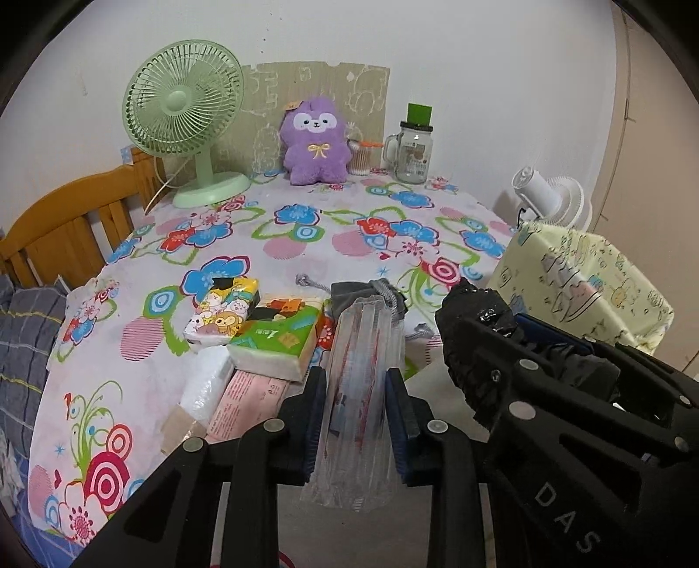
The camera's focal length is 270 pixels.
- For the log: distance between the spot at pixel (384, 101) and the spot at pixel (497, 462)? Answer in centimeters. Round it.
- Roughly 73cm.
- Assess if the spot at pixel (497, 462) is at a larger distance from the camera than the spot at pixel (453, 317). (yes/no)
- no
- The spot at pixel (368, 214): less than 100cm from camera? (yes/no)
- yes
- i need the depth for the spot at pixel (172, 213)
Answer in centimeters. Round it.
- It's roughly 41cm from the lens.
